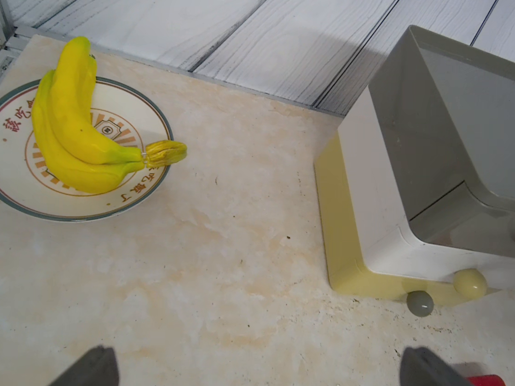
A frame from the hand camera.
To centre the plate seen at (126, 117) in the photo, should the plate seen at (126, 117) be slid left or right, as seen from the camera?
right
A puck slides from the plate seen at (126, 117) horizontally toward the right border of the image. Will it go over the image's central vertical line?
yes
